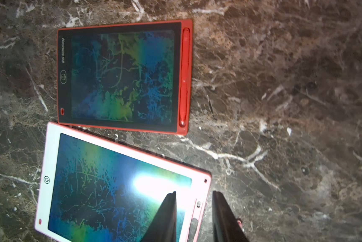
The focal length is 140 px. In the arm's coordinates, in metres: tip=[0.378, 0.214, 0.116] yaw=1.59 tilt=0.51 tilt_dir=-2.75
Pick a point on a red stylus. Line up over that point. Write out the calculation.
Red stylus: at (186, 76)
Spot straight below the gripper: (207, 158)
Gap right in the image ≈ -0.030 m
Gap up in the image ≈ 0.104 m
Image right, in the arm's axes = (cos(yaw), sin(yaw)) = (cos(1.59), sin(1.59)) = (-0.019, 1.000)
Image up, in the arm's axes = (-sin(yaw), cos(yaw)) = (-1.000, -0.019)
Move = gap right × image right + gap up × image up = -0.030 × (-0.019, 1.000) + 0.104 × (-1.000, -0.019) = (-0.103, -0.032) m
Goal = tip + move = (0.378, 0.214) + (-0.103, -0.032) = (0.275, 0.182) m
Distance to move = √((-0.103)² + (-0.032)²) = 0.108 m
Already lined up (within 0.02 m)? 0.108 ≥ 0.02, so no
